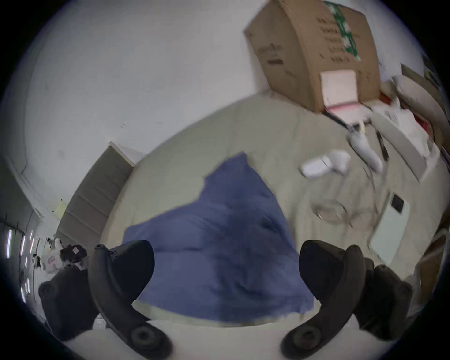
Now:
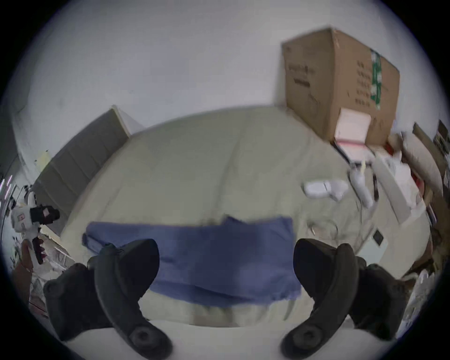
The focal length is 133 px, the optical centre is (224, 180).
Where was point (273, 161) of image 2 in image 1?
[265, 151]
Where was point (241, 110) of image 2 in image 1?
[227, 109]
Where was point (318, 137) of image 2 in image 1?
[308, 111]
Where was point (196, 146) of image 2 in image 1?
[191, 158]
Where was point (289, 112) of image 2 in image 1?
[274, 95]
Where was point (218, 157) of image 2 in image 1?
[212, 163]
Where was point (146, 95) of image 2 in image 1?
[137, 124]
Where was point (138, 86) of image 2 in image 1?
[126, 117]
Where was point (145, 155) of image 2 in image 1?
[150, 180]
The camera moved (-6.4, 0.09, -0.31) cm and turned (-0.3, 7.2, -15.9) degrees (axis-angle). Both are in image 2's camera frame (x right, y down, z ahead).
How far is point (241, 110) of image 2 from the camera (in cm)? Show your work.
Same point in image 1: (227, 109)
Lens distortion: too large to triangulate
Depth by eye ≈ 84.9 cm
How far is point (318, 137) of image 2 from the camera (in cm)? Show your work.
Same point in image 1: (308, 111)
Lens distortion: too large to triangulate
Depth by eye ≈ 49.8 cm
